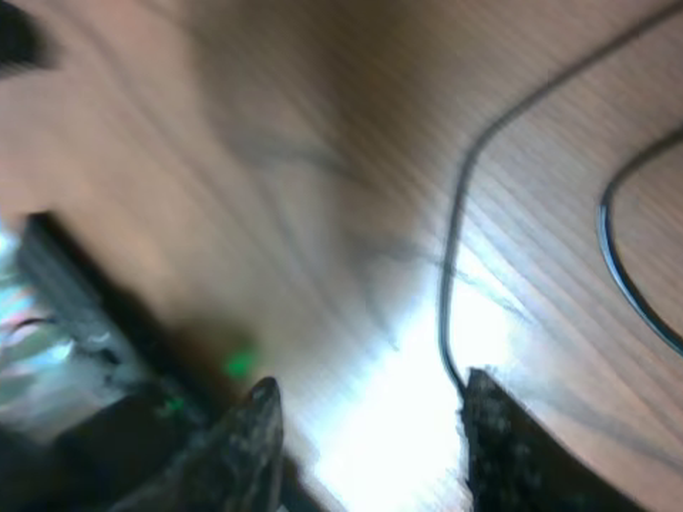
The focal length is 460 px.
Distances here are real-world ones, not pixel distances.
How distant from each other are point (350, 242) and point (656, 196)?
15.1 centimetres

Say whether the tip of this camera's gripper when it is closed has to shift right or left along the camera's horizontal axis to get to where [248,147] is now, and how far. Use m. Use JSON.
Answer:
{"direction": "left", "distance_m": 0.061}

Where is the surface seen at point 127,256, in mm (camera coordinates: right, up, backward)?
(-165, 0, -363)

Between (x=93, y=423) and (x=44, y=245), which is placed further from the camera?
(x=44, y=245)

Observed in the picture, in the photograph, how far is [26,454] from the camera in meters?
0.271

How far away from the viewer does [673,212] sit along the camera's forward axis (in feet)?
0.617

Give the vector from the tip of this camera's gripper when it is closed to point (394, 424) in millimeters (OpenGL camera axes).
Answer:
(28, -67, -182)

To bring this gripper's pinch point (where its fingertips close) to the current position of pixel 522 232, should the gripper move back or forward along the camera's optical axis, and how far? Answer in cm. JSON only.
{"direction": "forward", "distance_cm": 12.4}

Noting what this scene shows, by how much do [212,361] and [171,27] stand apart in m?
0.228

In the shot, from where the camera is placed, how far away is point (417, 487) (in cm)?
27.8

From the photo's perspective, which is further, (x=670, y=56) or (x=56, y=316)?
(x=56, y=316)

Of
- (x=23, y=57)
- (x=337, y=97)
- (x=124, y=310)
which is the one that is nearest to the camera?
(x=23, y=57)

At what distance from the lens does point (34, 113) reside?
381mm

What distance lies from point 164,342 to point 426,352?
209 mm

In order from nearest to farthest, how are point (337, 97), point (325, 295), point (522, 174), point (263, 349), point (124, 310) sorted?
point (522, 174) < point (337, 97) < point (325, 295) < point (263, 349) < point (124, 310)

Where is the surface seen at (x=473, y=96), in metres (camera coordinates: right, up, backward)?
(0.063, 0.077, -0.218)

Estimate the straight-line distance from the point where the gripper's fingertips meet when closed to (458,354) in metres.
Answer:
0.165

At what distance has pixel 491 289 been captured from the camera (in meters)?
0.232

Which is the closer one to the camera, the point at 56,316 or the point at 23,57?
the point at 23,57

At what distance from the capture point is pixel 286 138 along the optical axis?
0.272 metres

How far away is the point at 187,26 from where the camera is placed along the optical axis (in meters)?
0.290

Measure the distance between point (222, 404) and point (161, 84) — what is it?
0.228 metres

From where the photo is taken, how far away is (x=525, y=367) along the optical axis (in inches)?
9.13

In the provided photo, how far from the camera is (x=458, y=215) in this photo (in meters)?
0.232

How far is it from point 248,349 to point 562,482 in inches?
11.20

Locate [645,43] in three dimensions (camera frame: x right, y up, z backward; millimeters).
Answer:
(124, 87, -181)

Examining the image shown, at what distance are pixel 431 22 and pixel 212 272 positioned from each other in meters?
0.209
